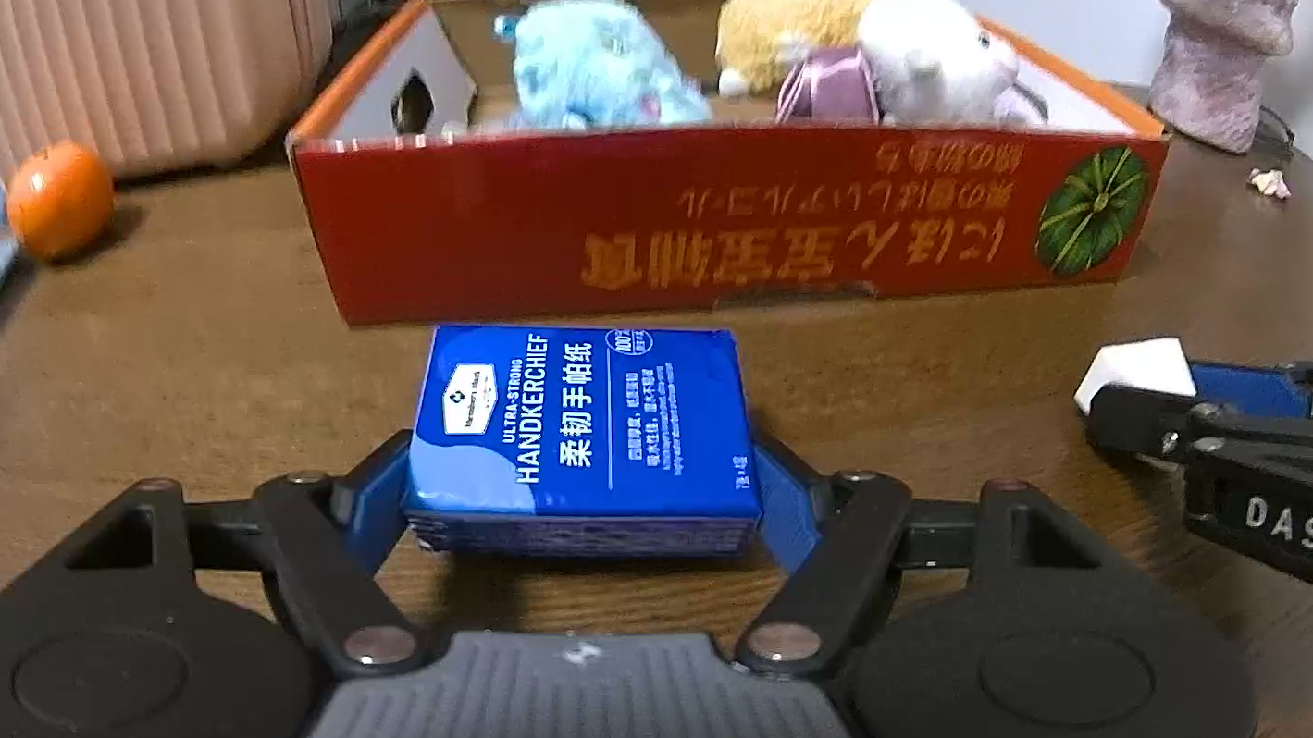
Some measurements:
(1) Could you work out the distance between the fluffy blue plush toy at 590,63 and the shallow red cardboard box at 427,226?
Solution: 7.3 cm.
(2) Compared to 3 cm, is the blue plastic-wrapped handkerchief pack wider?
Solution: Yes.
